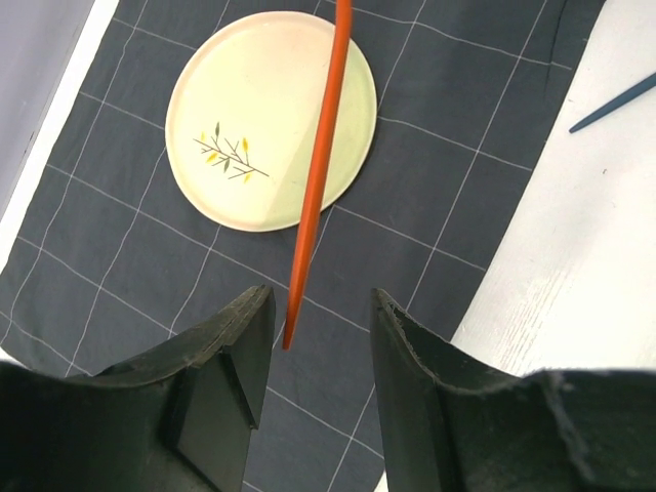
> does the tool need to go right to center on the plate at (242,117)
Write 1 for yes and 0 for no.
0
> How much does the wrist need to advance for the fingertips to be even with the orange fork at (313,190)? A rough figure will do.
It's 1in.
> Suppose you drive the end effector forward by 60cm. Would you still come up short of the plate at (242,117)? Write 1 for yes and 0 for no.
0
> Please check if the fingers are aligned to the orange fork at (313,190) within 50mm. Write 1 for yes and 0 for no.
1
